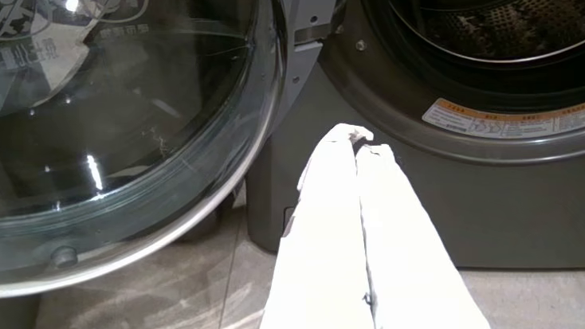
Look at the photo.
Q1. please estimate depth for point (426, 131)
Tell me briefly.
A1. I'd say 67.9 cm.

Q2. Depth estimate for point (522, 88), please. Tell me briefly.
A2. 66.6 cm from the camera.

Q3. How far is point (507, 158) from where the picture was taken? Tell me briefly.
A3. About 68.3 cm.

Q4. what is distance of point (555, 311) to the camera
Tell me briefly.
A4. It's 85.1 cm away.

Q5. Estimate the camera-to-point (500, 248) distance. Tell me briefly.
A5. Roughly 83.4 cm from the viewpoint.

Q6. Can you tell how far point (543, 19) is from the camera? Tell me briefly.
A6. That's 90.2 cm.

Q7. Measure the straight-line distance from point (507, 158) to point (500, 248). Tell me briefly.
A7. They're about 21.5 cm apart.

